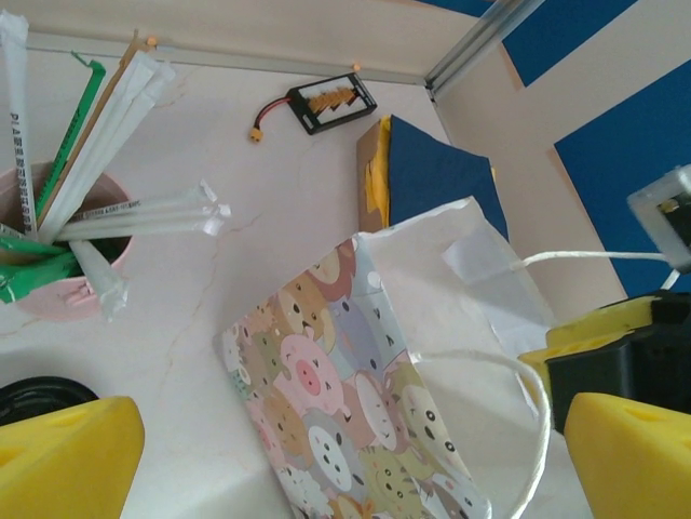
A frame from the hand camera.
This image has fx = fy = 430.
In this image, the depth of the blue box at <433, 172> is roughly 610 millimeters.
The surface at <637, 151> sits 613 millimeters from the camera.
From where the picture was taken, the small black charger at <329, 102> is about 611 millimeters away.
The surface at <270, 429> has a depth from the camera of 369 millimeters.
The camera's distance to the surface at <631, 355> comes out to 176 millimeters.
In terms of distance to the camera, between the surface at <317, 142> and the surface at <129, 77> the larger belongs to the surface at <317, 142>.
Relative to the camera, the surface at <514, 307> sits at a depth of 307 millimeters.
